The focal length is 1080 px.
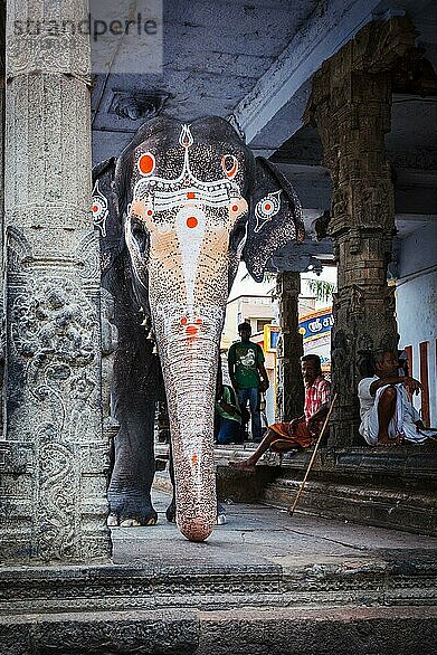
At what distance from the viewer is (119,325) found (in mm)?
6558

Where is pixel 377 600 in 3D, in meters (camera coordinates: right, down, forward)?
(0.60, 1.04, 4.10)

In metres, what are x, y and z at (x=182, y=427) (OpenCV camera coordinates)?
(-0.17, 0.46, 5.00)

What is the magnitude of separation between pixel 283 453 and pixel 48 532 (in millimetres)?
4895

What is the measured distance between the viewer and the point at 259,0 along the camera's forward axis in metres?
9.97

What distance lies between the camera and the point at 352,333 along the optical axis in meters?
9.43

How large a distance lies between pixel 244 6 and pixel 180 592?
7321 millimetres

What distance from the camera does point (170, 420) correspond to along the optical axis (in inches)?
203

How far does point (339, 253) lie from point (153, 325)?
14.7 ft

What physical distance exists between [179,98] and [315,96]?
2.46 meters

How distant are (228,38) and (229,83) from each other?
114cm

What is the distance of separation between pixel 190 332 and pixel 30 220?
4.19ft

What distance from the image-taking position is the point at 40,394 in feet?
13.3

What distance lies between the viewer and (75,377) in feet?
13.5

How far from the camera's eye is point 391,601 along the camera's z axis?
4.11 m

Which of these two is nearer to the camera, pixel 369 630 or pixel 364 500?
pixel 369 630

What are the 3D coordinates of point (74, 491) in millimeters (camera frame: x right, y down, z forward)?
(-542, 616, 4043)

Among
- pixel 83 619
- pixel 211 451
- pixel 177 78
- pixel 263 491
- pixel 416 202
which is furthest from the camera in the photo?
pixel 416 202

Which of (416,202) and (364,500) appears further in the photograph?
(416,202)

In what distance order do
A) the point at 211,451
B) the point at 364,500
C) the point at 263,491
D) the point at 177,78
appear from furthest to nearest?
the point at 177,78
the point at 263,491
the point at 364,500
the point at 211,451

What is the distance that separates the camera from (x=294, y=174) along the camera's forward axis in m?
15.4

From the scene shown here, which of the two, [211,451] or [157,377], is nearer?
[211,451]

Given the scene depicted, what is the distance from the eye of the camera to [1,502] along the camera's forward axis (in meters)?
3.99
